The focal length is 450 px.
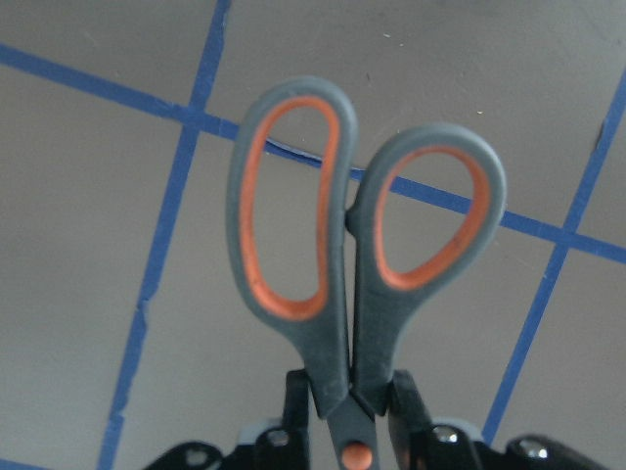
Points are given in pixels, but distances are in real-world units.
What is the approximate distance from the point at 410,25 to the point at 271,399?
0.785 ft

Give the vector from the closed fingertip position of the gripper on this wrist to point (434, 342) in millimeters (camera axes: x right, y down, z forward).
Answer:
(65, 10, 131)

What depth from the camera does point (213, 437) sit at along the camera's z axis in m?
0.291

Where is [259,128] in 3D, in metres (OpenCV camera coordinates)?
(-0.030, -0.059, 0.248)

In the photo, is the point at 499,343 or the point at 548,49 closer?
the point at 548,49

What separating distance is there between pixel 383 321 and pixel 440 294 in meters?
0.161

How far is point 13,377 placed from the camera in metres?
0.274

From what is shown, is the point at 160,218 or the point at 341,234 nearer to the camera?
the point at 341,234

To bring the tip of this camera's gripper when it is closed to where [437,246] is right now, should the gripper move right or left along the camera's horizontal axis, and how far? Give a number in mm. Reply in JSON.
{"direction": "right", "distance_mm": 64}

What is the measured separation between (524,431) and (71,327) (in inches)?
11.85

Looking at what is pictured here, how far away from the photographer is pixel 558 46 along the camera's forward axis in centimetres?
26.5

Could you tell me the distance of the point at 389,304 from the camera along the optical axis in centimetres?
13.6

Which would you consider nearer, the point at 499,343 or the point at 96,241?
the point at 96,241

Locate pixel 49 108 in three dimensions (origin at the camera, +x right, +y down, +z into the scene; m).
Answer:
(-0.145, -0.070, 0.248)

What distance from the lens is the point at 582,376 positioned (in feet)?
0.999

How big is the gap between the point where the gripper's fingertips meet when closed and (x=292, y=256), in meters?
0.125

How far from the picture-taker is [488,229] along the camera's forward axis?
0.755 feet

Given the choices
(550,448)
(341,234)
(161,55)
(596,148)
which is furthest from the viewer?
(596,148)

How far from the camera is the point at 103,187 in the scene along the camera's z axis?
0.847ft

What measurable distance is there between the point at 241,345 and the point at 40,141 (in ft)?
0.536

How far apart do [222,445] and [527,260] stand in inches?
8.96

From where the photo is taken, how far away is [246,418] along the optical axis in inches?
11.43

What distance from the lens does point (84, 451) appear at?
286mm

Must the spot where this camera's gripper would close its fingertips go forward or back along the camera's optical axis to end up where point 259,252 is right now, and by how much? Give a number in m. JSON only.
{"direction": "forward", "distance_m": 0.112}

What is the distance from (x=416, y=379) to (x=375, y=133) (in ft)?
0.521

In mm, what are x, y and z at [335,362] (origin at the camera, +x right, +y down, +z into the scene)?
(6, 39, 139)

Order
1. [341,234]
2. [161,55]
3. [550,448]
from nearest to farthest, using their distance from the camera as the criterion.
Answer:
[550,448]
[341,234]
[161,55]
